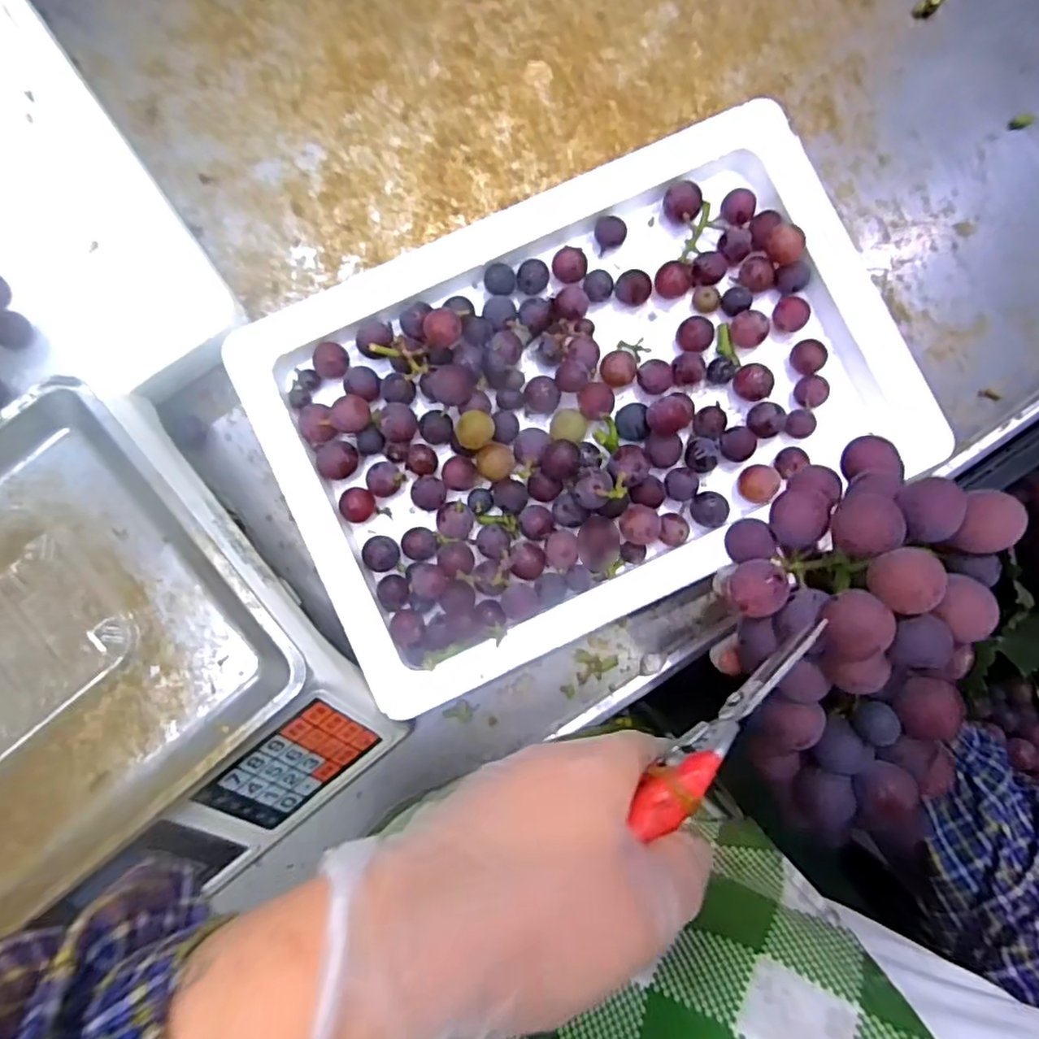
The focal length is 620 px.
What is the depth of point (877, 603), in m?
0.270
